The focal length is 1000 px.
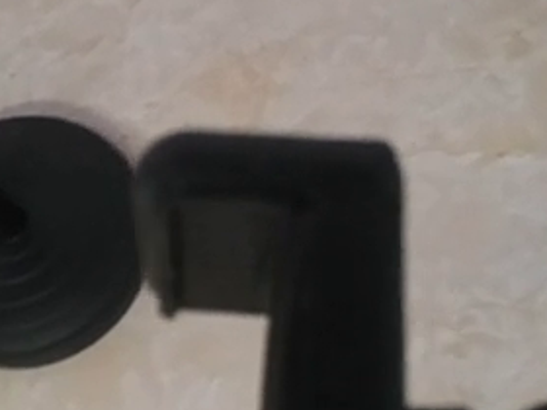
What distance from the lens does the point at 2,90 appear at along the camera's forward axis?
1.484 feet

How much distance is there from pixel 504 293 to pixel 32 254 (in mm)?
193

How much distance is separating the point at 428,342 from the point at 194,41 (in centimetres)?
17.3

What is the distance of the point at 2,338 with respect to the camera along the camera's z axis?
0.40 metres

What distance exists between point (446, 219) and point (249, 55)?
0.12m

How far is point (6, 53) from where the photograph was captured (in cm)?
45.9

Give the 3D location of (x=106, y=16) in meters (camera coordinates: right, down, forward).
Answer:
(-0.078, -0.089, 0.462)

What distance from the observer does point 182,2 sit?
1.514 ft

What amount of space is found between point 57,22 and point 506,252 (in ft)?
0.76

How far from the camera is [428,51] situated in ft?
1.45

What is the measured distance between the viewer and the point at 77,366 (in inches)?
15.77

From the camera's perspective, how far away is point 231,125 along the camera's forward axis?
17.18 inches

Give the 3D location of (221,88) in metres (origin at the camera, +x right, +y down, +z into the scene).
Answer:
(-0.023, -0.052, 0.443)

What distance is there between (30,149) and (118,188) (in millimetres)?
45

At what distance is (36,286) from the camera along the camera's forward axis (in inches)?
15.67

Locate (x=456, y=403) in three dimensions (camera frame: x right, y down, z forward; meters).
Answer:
(0.072, 0.077, 0.383)

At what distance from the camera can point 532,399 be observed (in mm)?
381

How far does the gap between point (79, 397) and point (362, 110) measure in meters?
0.17
